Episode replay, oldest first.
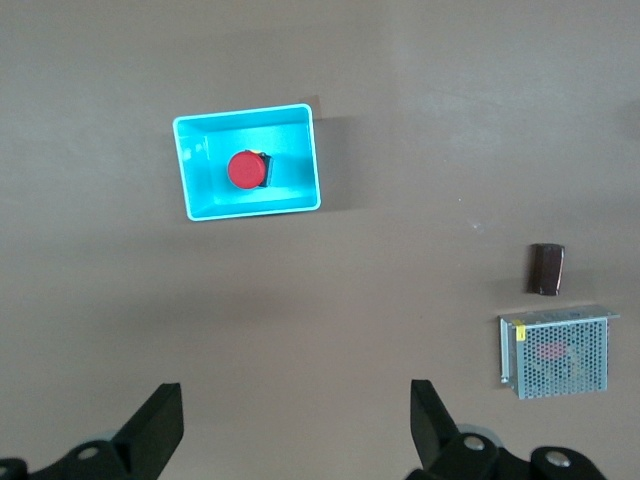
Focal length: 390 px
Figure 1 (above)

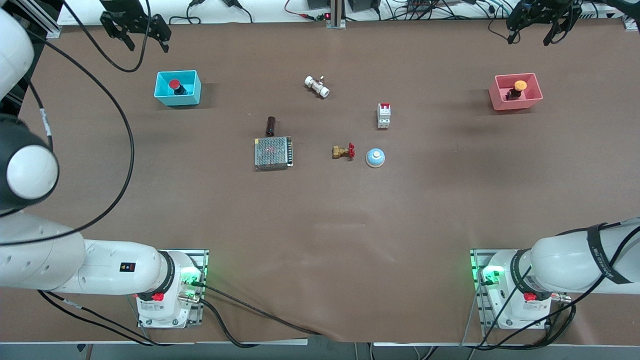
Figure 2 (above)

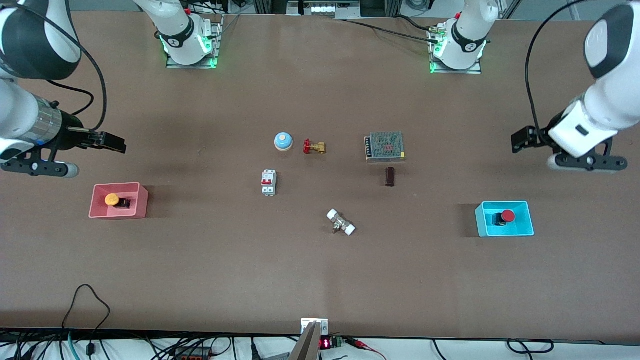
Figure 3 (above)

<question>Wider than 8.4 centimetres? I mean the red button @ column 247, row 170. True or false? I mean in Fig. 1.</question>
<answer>false</answer>
